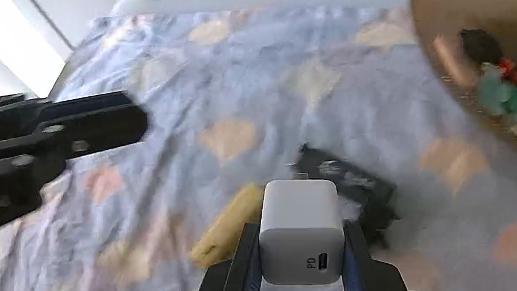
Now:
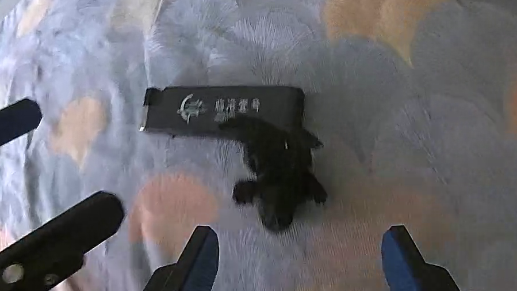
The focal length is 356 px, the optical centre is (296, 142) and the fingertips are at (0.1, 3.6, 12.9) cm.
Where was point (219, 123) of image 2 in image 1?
[345, 185]
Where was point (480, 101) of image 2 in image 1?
[484, 232]
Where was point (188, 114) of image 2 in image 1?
[324, 171]
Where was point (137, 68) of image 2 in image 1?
[294, 123]
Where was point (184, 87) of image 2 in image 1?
[327, 153]
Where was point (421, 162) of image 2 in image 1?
[440, 251]
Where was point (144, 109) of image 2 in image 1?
[298, 154]
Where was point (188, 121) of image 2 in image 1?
[321, 174]
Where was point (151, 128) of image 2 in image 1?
[296, 167]
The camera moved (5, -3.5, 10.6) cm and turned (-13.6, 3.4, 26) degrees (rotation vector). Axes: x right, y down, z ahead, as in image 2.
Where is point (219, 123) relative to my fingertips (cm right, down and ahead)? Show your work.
Match in image 1: (345, 185)
Lens distortion: small
With the camera's turn undone = (345, 185) rotated by (13.6, -3.4, -26) degrees = (319, 82)
Shift in x = 319 - 219 = 100 px
Pixels from centre = 319 - 296 = 23 px
Depth = (focal length × move right - pixels from centre × move ahead) / shift = (356 × 5 - 23 × 10.6) / 100 = (1780 - 243.8) / 100 = 1536.2 / 100 = 15.4 cm
Right of the camera = (x - centre x) × depth / focal length = (219 - 296) × 15.4 / 356 = -3.3 cm
Down from the camera = (y - centre y) × depth / focal length = (123 - 142) × 15.4 / 356 = -0.8 cm
Offset = (right, down, depth) - fingertips = (-3.3, -0.8, 15.4) - (0.1, 3.6, 12.9) = (-3.4, -4.4, 2.5) cm
Between the fingers? no
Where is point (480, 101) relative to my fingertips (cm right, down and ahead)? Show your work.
Match in image 1: (484, 232)
Lens distortion: too large to triangulate
Estimated depth ≈ 13.3 cm
Right of the camera ≈ 7.6 cm
Down from the camera ≈ -1.7 cm
Offset = (right, down, depth) - fingertips = (7.6, -1.7, 13.3) - (0.1, 3.6, 12.9) = (7.5, -5.3, 0.4) cm
Between the fingers? no
